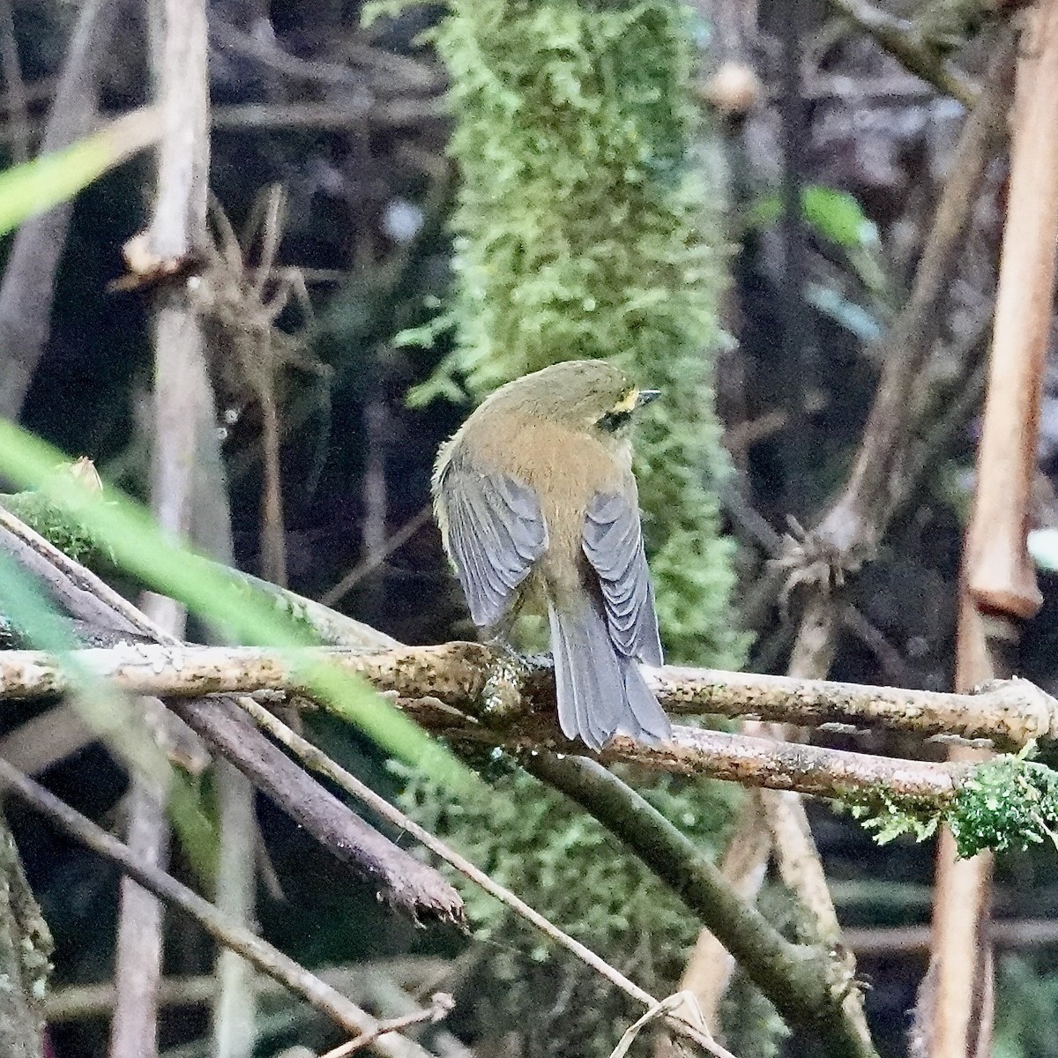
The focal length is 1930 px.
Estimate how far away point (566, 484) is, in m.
0.64
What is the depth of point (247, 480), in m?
0.72
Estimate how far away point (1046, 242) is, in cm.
61.5
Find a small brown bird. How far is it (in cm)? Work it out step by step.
Pixel: (560, 538)
Edges: (518, 379), (607, 737)
Size in the image = √((607 - 518)² + (737 - 379)²) = 369 px
Real size ≈ 11.8 cm
Distance = focal length · real size / size in the image = 1930 · 11.8 / 369 = 61.7 cm
